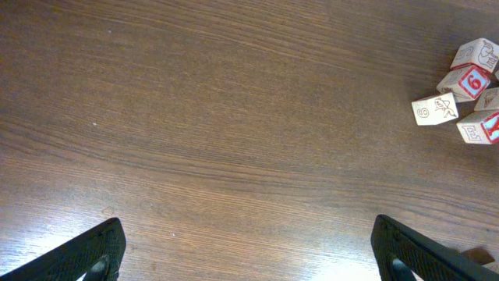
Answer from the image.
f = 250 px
teleop here, will the pale beige block at (465, 81) fit between the pads at 0.021m open? Reply YES or NO.
NO
